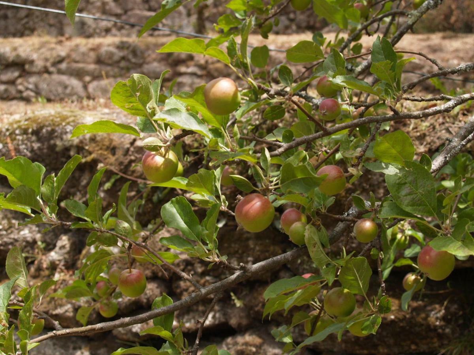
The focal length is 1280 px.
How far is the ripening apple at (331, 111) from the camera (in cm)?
170.4
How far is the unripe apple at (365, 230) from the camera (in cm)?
163.3
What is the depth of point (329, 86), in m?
1.756
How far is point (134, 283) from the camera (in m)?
1.726
